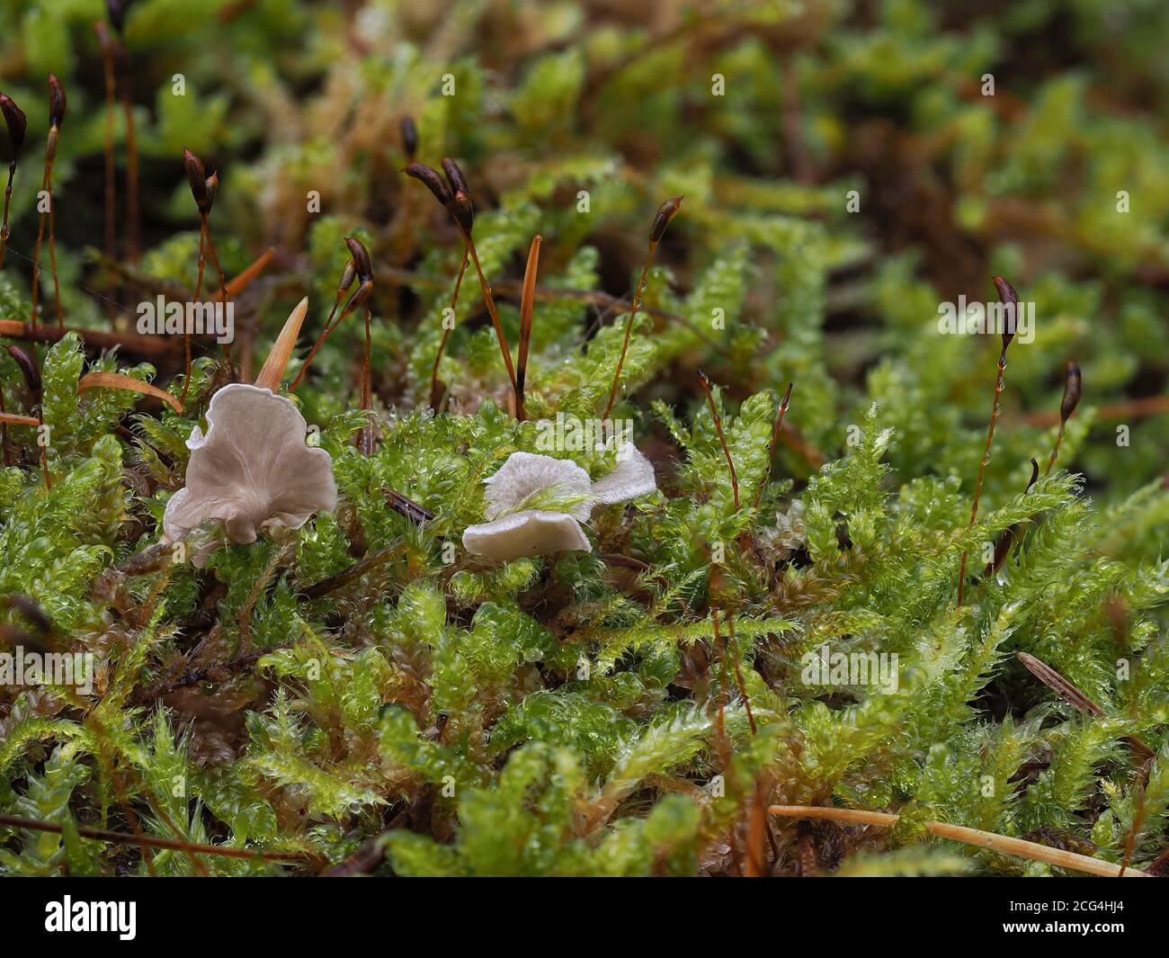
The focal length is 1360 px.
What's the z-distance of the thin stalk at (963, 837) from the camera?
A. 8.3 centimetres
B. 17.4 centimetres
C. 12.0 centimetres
A. 8.3 centimetres
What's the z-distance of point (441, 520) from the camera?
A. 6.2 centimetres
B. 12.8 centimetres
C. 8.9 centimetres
C. 8.9 centimetres
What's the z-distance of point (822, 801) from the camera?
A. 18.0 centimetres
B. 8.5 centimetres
B. 8.5 centimetres
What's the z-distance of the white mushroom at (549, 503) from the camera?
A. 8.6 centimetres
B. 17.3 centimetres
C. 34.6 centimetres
A. 8.6 centimetres
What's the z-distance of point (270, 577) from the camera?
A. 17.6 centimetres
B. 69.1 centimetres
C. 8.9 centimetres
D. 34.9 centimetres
C. 8.9 centimetres
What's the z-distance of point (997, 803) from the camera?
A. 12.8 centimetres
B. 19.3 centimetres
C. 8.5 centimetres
C. 8.5 centimetres
